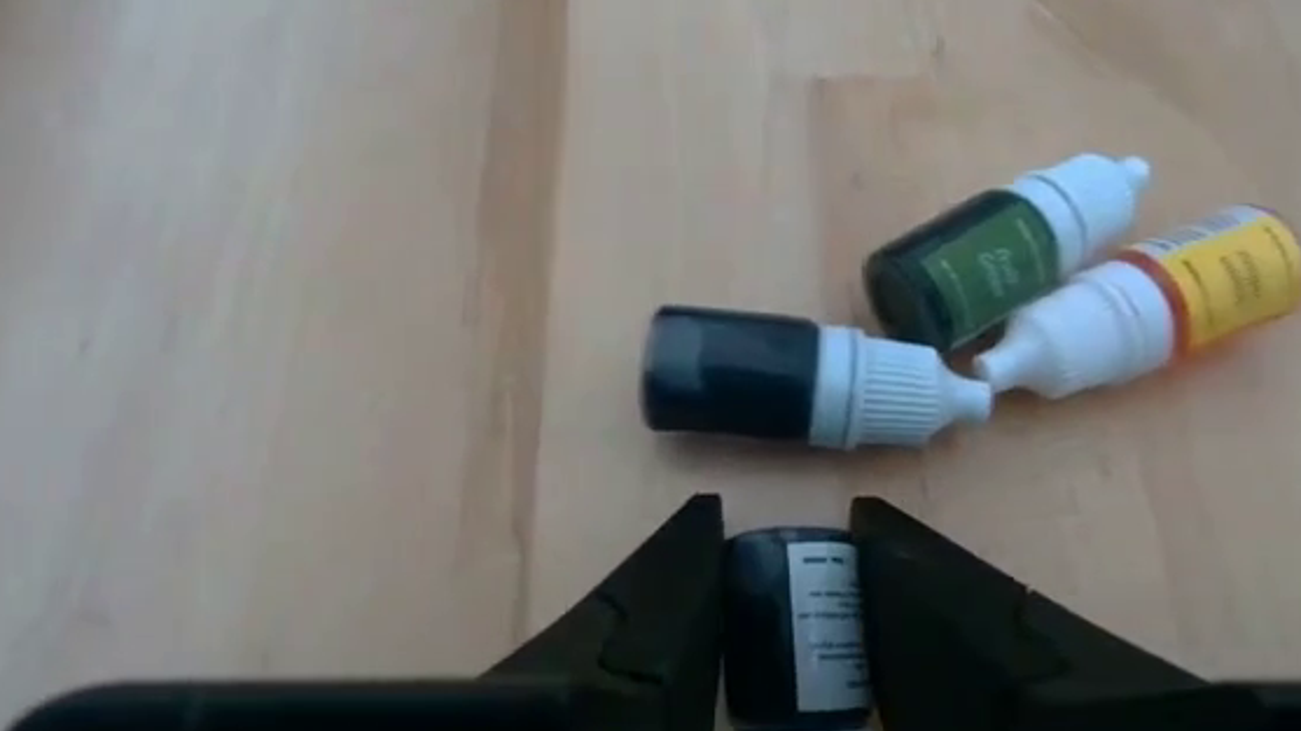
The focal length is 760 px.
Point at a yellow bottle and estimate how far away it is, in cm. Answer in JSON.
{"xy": [1183, 286], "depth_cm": 9.7}
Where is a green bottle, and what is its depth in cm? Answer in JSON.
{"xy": [984, 248], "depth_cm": 9.8}
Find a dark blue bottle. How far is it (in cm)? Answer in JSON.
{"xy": [774, 377], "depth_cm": 9.5}
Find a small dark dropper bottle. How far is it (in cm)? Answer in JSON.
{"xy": [797, 659], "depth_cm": 8.3}
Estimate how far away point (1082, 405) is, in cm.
10.7
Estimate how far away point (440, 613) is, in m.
0.102
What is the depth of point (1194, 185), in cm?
11.7
